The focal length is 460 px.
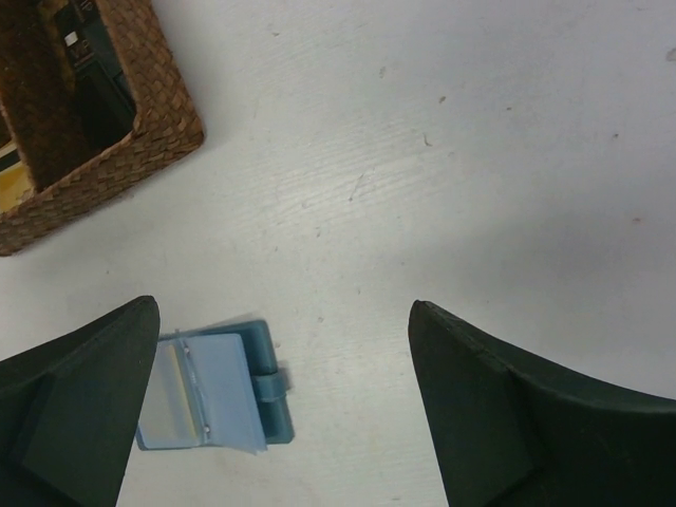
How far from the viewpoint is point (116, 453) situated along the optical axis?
10.9 cm

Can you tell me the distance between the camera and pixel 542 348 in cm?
32.3

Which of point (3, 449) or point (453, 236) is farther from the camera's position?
point (453, 236)

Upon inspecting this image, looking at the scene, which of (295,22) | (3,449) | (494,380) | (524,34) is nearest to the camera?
(3,449)

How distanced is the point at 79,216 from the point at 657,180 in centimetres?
44.3

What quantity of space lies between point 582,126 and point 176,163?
0.295 metres

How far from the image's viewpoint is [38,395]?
0.073m

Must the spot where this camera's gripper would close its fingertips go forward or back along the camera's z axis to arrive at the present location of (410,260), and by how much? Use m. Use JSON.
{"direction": "forward", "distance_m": 0.188}

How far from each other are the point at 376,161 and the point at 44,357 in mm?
275

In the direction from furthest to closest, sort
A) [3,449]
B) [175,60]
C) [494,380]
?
[175,60] → [494,380] → [3,449]

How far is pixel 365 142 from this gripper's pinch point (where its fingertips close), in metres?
0.213

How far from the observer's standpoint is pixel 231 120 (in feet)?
1.162

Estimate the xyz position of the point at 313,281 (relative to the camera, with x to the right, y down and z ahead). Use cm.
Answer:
(-2.0, 2.2, 35.6)

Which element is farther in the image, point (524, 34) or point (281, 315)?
point (281, 315)

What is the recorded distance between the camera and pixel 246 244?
1.198 ft

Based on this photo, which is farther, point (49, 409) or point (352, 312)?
point (352, 312)

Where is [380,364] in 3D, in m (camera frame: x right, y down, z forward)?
(0.031, 0.084, 0.351)

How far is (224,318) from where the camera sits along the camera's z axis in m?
0.378

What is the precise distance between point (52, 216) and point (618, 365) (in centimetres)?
43.5

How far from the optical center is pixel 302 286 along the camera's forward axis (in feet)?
1.175

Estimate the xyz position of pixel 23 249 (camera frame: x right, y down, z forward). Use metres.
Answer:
(-0.310, -0.004, 0.421)

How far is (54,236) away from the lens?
41.0 centimetres

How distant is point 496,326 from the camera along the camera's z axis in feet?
1.079

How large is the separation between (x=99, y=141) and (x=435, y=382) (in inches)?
14.44

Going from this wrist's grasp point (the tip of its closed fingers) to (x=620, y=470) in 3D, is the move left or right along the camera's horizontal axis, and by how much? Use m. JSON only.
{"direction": "right", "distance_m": 0.054}

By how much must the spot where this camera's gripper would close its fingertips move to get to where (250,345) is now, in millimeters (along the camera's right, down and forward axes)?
(-53, 57, 219)

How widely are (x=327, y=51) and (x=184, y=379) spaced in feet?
0.949
